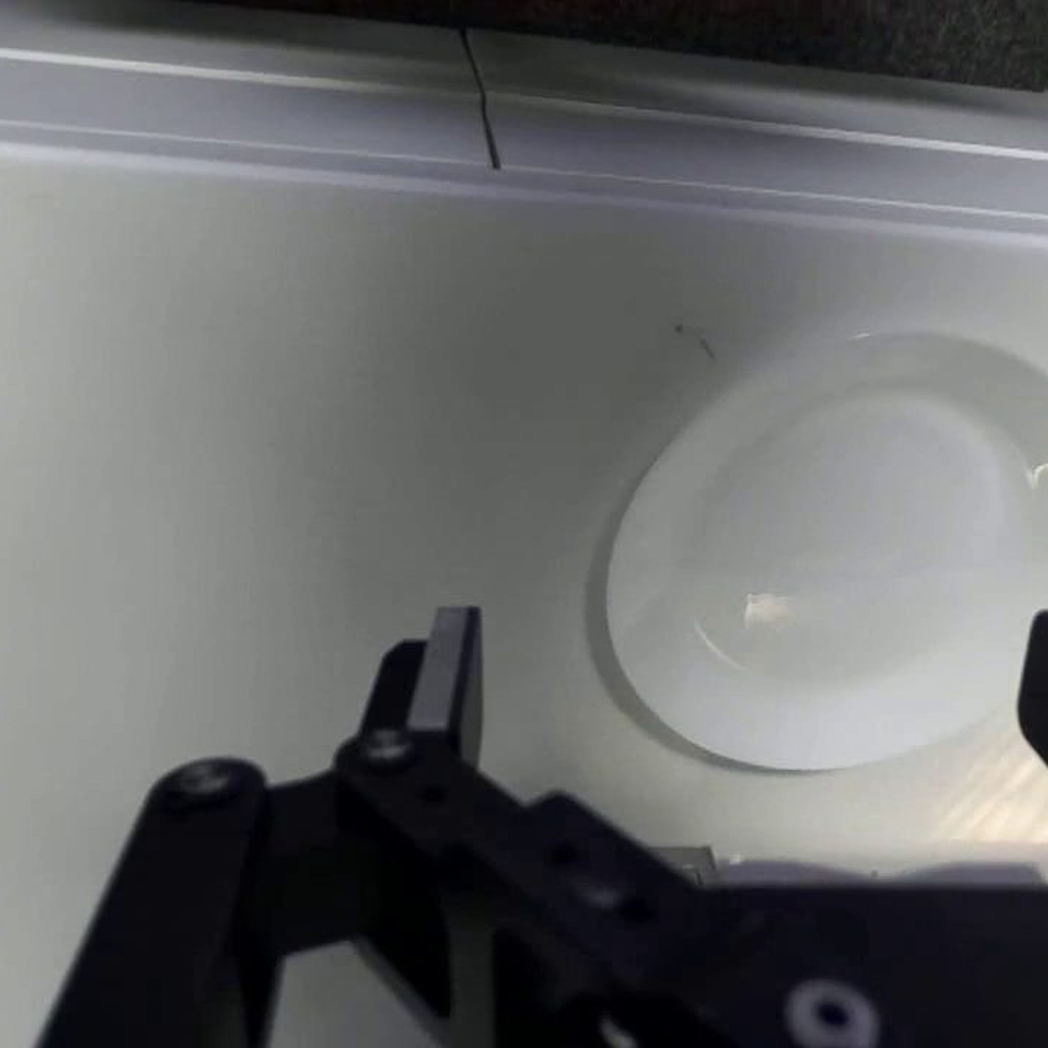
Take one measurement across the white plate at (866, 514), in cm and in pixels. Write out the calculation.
Real span ≈ 18.6 cm
Opposite edges: (735, 760), (960, 340)
Apparent span = √((960 − 735)² + (760 − 340)²) = 476 px
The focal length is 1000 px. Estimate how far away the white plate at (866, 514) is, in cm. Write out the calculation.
Distance from the camera = focal length × real span / apparent span = 1000 × 18.6 / 476 = 39.1 cm
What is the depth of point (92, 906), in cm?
43.7
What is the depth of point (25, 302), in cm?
30.7
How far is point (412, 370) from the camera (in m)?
0.33
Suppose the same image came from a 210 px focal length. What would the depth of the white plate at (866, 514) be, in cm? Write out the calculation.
Distance from the camera = focal length × real span / apparent span = 210 × 18.6 / 476 = 8.2 cm
